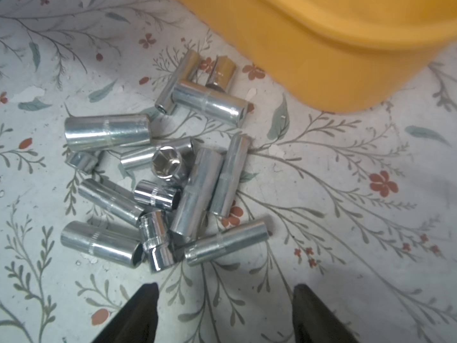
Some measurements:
Along the approach axis only, how far from the fingertips to the metal socket (centimeters)? Reply in plain English. Answer: Roughly 5.2 cm.
The metal socket: left or right of the hand? Reply in plain English. Answer: Left for the metal socket.
